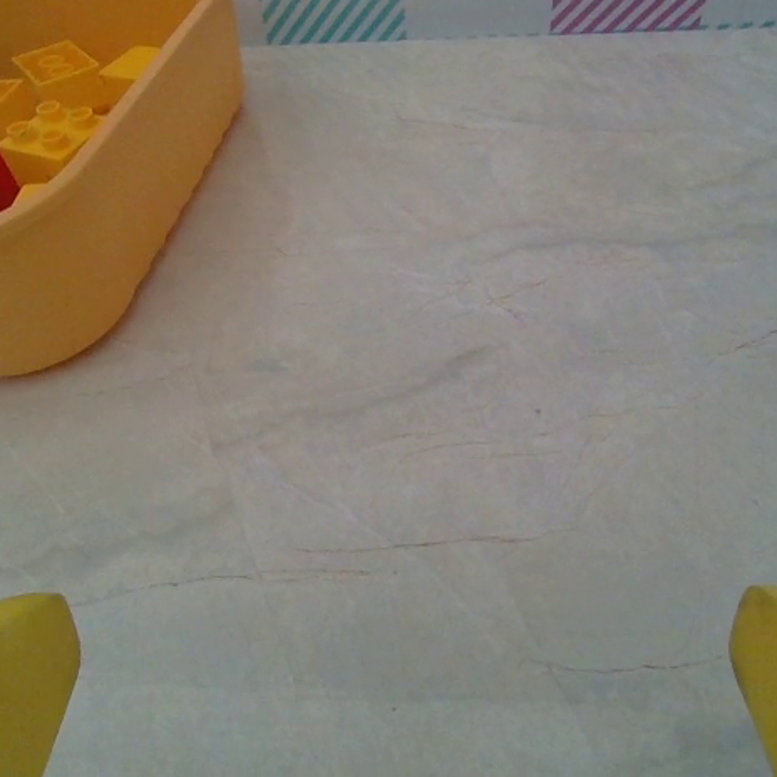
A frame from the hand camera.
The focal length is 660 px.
Operator: Am I to the right of the orange-yellow tub at (49, 258), meaning I should slide left?
Robot: yes
Operator: How far in the gripper's pointing direction does the orange-yellow tub at (49, 258) lie beyond the fingertips, in inches?
Robot: 4.7 inches forward.
Operator: vertical distance from gripper axis to the orange-yellow tub at (49, 258) (tool frame), in inches?
Robot: A correction of 0.7 inches up.
